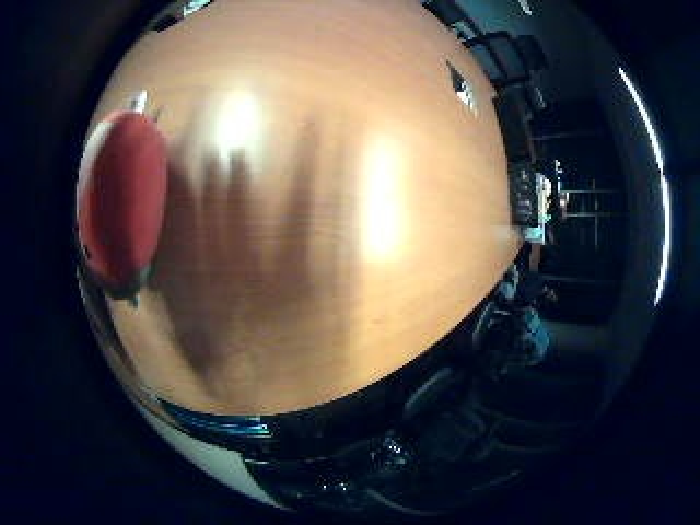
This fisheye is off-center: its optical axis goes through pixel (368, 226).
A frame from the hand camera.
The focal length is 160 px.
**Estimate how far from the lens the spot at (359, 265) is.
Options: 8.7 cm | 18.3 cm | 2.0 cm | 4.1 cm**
18.3 cm

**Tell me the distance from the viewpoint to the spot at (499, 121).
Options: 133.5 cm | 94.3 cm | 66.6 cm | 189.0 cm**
66.6 cm

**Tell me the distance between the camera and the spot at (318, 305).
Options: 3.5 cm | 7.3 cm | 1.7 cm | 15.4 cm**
15.4 cm

